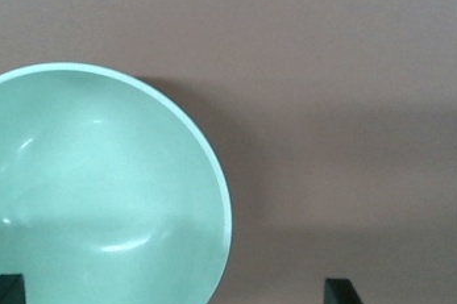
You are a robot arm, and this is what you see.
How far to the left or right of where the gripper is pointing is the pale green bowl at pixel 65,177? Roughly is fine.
6 cm left
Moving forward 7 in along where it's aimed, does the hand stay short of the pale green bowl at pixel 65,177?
nope
